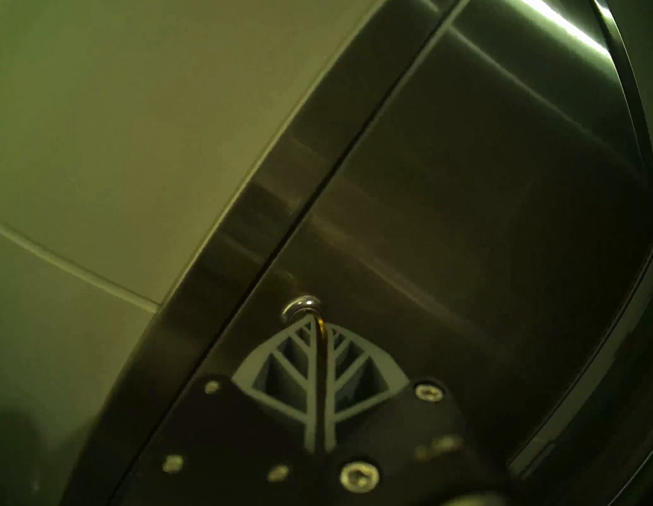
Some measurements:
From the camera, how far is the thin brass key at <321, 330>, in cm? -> 11.8
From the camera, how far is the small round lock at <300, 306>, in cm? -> 13.0
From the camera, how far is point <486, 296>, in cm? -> 18.1
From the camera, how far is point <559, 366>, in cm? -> 28.1
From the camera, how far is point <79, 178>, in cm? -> 8.8
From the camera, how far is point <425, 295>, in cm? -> 15.8
